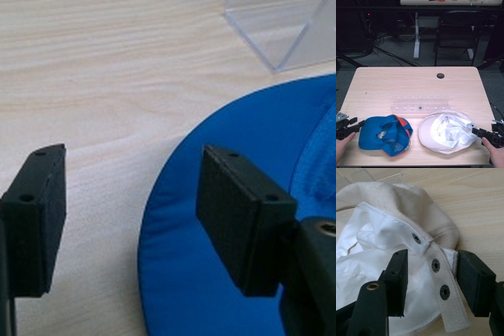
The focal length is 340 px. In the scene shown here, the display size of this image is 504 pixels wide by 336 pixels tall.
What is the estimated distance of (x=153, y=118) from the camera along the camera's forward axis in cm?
18.4

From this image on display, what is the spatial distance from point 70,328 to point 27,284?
0.172 ft

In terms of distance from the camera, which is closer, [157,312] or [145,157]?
[157,312]

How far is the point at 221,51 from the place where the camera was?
230 millimetres

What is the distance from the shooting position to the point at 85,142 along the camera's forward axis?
6.46 inches

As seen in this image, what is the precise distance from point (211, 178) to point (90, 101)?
0.10 meters

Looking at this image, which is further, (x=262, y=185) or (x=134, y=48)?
(x=134, y=48)

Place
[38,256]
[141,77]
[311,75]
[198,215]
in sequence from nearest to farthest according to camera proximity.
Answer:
[38,256] < [198,215] < [141,77] < [311,75]

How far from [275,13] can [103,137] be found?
0.558ft

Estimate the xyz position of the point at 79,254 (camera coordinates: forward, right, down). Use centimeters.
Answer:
(13.4, -3.6, 3.5)

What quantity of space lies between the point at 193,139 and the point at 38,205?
0.06 meters

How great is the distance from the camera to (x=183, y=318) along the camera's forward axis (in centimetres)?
12.5

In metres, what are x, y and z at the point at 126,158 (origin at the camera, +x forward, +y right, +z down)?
(0.166, -0.020, -0.005)

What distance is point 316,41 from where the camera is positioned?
8.51 inches

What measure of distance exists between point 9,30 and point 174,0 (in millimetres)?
118

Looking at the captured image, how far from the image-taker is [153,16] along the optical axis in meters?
0.23

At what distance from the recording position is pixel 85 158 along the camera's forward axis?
15.9 centimetres

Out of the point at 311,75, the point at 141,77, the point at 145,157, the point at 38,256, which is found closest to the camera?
the point at 38,256

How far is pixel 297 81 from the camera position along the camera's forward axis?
0.496 feet

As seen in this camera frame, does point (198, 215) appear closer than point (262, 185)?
No

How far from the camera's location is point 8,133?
6.11 inches

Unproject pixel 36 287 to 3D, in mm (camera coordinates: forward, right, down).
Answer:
(77, -31, 29)

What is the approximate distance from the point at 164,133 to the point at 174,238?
0.226 ft
